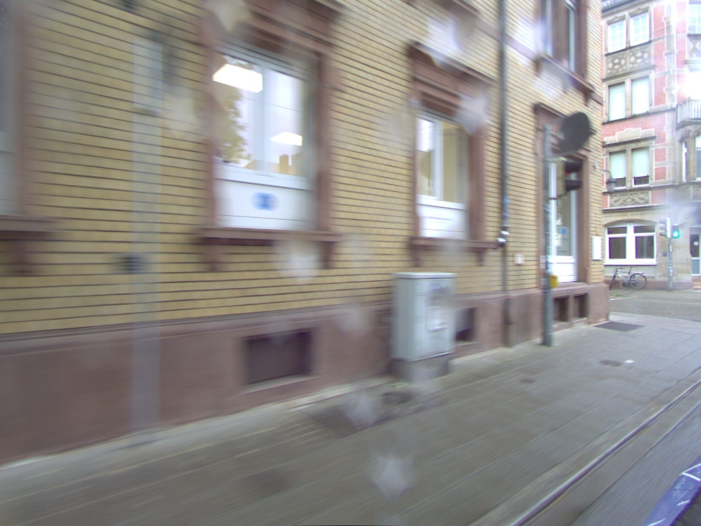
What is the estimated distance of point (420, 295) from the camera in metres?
5.01

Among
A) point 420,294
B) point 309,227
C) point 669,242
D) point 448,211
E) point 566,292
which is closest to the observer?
point 309,227

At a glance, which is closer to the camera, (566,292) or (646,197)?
(566,292)

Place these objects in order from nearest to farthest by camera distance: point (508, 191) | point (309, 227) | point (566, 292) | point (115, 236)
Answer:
1. point (115, 236)
2. point (309, 227)
3. point (508, 191)
4. point (566, 292)

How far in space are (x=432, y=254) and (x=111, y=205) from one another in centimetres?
391

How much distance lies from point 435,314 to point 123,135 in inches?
144

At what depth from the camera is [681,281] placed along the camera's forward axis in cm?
1981

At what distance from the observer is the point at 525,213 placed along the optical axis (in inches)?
293

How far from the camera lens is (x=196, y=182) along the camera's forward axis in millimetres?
3769

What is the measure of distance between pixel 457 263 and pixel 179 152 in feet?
13.3

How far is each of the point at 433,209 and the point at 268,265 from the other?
9.65ft

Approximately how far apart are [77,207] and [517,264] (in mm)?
6296

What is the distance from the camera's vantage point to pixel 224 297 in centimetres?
398

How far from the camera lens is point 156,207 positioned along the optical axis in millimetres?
3085

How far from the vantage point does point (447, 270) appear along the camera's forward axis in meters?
6.09

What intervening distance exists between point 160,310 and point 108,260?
1.85ft

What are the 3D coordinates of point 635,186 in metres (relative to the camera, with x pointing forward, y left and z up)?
(20.89, -13.62, 3.49)

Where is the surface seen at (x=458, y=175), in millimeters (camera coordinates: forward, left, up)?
(6854, -1705, 1316)

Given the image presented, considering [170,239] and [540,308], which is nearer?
[170,239]

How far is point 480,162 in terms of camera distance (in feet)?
21.8

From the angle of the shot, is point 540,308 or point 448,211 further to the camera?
point 540,308

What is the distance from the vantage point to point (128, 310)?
135 inches

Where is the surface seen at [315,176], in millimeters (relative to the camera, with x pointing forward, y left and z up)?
(4773, 390, 915)
